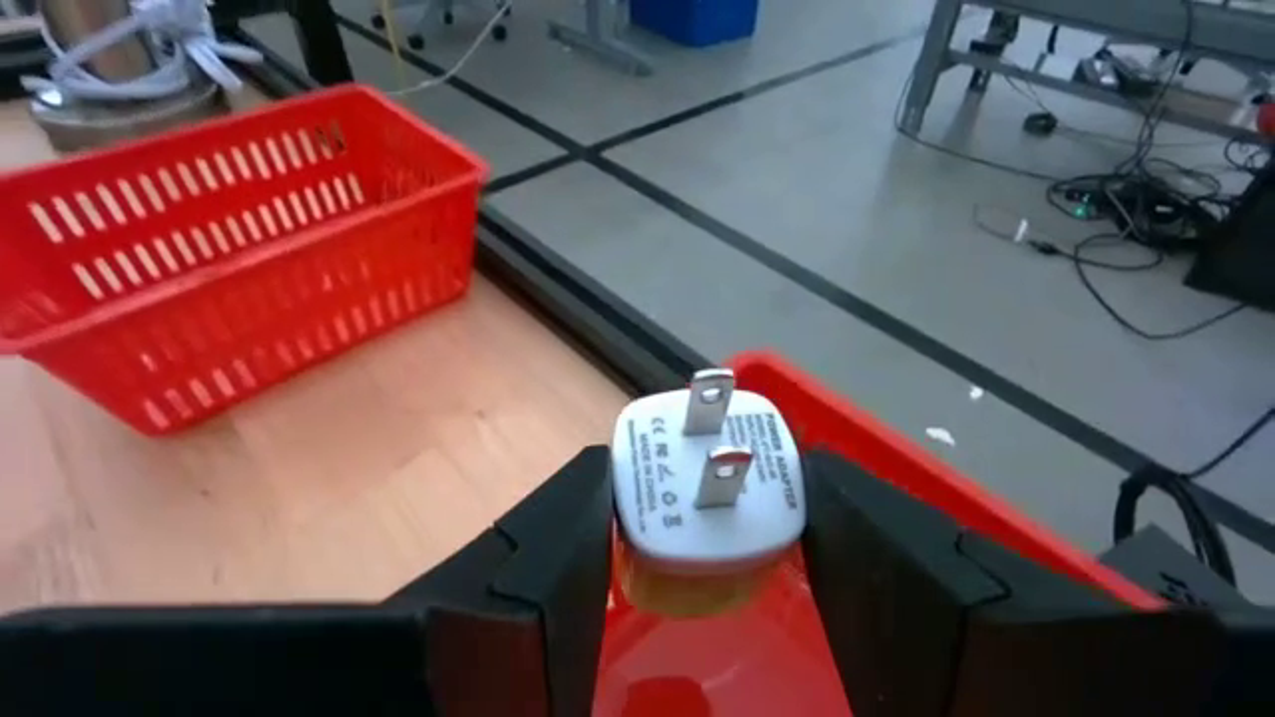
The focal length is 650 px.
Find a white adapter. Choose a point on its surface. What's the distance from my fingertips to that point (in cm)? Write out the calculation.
Where the fingertips would meet: pixel (701, 474), depth ≈ 10.9 cm
White adapter: pixel (706, 459), depth ≈ 9.2 cm
Ahead = object depth - fingertip depth = 9.2 - 10.9 = -1.7 cm
Right of the fingertips ≈ -0.1 cm
Down from the fingertips ≈ -0.5 cm
Total distance = √(ahead² + right² + down²) = √((-1.7)² + (-0.1)² + (-0.5)²) = 1.8 cm
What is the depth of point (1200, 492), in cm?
129.0
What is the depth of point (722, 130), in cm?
248.7
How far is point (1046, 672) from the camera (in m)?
0.048
